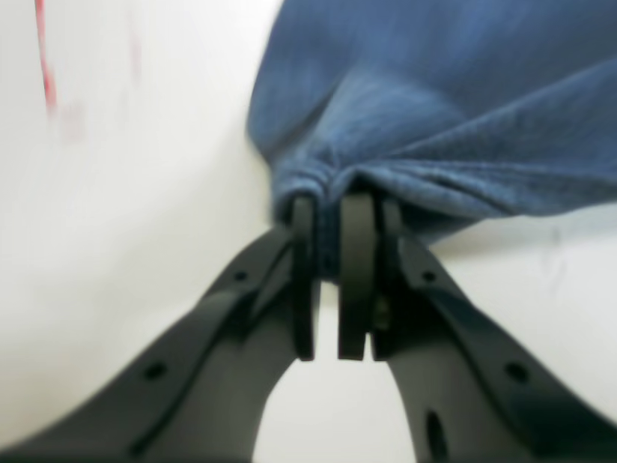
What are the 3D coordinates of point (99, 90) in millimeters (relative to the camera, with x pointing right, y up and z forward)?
(-145, 98, 296)

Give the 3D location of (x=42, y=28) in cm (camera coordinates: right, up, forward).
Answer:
(-19.8, 15.2, 32.1)

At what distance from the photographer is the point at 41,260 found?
305 millimetres

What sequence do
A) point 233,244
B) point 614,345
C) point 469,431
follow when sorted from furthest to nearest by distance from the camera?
point 233,244 > point 614,345 > point 469,431

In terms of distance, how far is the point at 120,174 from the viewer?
0.937 ft

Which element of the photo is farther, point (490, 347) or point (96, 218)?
point (96, 218)

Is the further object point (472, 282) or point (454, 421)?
point (472, 282)

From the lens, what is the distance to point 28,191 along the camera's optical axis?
1.023 feet

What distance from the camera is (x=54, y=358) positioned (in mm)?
295

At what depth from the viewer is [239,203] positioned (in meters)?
0.256

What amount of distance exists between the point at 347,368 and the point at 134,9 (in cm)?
28.0

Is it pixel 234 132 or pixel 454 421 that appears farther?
pixel 234 132

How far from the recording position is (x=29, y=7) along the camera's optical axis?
0.329 m

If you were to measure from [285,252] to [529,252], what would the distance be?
154 millimetres

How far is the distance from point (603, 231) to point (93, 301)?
0.310m

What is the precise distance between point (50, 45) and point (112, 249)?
0.538ft

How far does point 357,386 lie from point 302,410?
0.118 ft

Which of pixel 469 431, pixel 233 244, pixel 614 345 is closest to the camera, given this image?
pixel 469 431

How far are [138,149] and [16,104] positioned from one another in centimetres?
11.9

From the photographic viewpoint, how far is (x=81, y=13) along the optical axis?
0.310 metres

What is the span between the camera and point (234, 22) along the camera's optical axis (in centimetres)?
26.7

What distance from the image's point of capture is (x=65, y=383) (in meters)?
0.291

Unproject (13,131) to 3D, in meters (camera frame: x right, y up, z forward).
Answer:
(-0.219, 0.074, 0.321)
